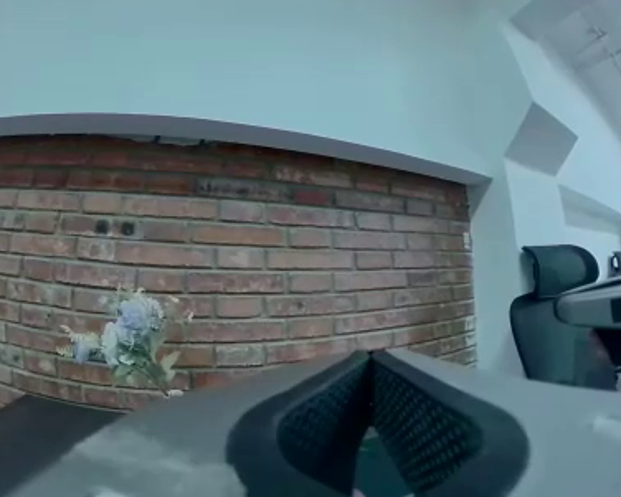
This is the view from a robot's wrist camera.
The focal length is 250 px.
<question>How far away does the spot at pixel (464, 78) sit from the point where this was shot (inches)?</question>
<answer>27.5 in.</answer>
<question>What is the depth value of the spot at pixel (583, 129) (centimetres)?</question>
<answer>105.3 cm.</answer>
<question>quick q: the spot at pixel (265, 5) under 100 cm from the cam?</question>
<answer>Yes.</answer>
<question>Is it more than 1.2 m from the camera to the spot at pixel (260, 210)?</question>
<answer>No.</answer>
